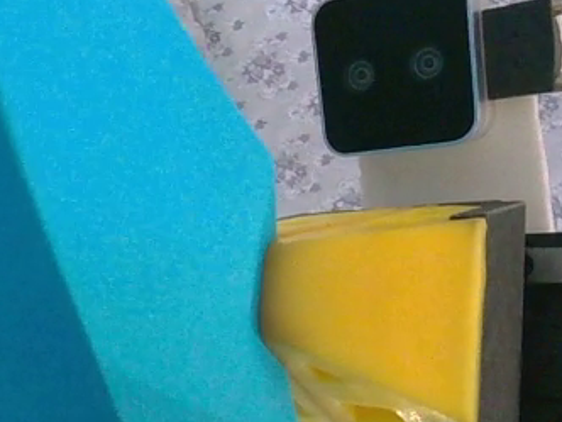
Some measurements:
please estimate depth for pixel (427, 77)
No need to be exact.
18 centimeters
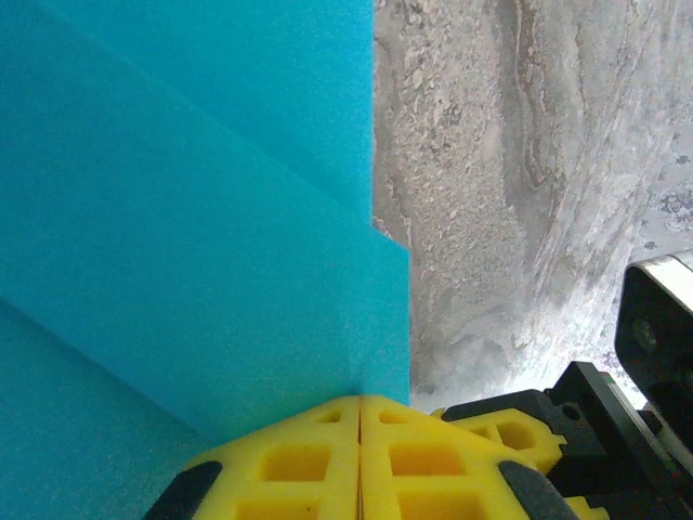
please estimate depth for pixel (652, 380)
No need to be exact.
12 centimeters
